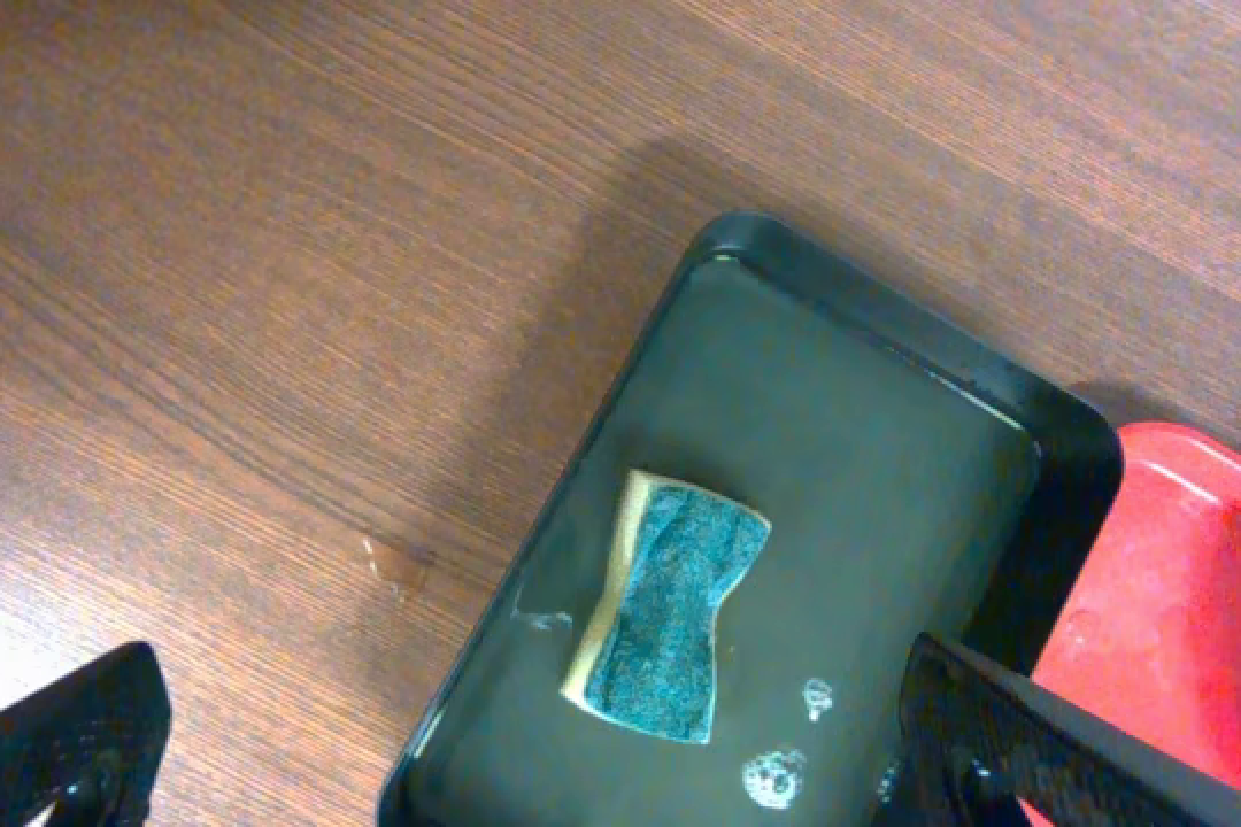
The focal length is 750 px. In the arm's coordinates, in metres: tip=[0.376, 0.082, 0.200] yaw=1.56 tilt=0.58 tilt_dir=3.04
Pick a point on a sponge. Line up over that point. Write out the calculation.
Sponge: at (688, 536)
Where the gripper would land: (506, 563)
Offset right in the picture ≈ 0.068 m
Offset up in the picture ≈ 0.011 m
Picture right, in the arm's axes = (cos(yaw), sin(yaw)) = (cos(1.56), sin(1.56)) = (0.011, 1.000)
Picture up, in the arm's axes = (-sin(yaw), cos(yaw)) = (-1.000, 0.011)
Move = offset right × picture right + offset up × picture up = 0.068 × (0.011, 1.000) + 0.011 × (-1.000, 0.011) = (-0.010, 0.068) m
Target = tip + move = (0.376, 0.082) + (-0.010, 0.068) = (0.366, 0.150) m
Distance to move = √((-0.010)² + 0.068²) = 0.069 m
Already lined up (within 0.02 m)? 0.069 ≥ 0.02, so no
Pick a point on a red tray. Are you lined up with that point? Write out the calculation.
Red tray: at (1152, 658)
Where the gripper would land: (506, 563)
Offset right in the picture ≈ 0.276 m
Offset up in the picture ≈ -0.040 m
Picture right, in the arm's axes = (cos(yaw), sin(yaw)) = (cos(1.56), sin(1.56)) = (0.011, 1.000)
Picture up, in the arm's axes = (-sin(yaw), cos(yaw)) = (-1.000, 0.011)
Move = offset right × picture right + offset up × picture up = 0.276 × (0.011, 1.000) + (-0.040) × (-1.000, 0.011) = (0.043, 0.276) m
Target = tip + move = (0.376, 0.082) + (0.043, 0.276) = (0.419, 0.358) m
Distance to move = √(0.043² + 0.276²) = 0.279 m
Lined up (within 0.02 m)? 0.279 ≥ 0.02, so no
